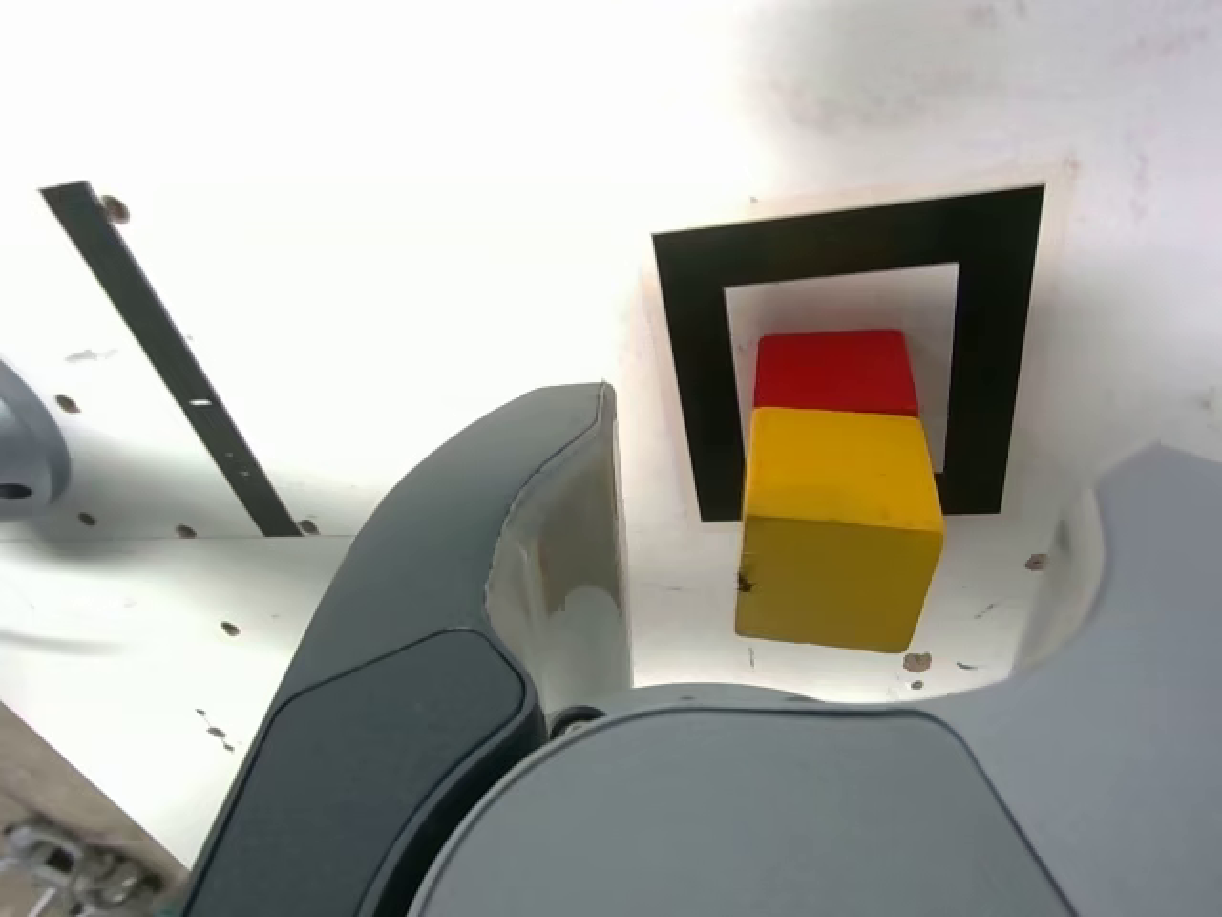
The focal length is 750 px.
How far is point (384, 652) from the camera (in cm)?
7.4
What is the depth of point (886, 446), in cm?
17.1
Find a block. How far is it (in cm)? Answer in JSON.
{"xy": [842, 514], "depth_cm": 15.4}
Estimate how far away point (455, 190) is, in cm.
20.8
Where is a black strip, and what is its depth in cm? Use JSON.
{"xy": [79, 211], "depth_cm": 23.5}
